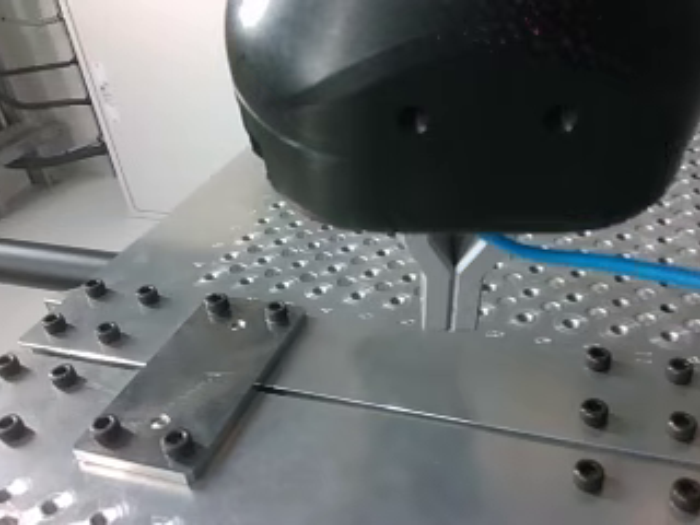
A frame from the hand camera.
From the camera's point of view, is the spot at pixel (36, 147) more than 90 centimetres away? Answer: yes
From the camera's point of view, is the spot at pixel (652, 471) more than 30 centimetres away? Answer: no
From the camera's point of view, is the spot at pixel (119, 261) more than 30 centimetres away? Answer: yes
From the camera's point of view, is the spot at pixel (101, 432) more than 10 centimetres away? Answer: yes
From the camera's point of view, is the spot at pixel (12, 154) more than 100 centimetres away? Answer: yes
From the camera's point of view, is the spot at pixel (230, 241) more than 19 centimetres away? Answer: yes
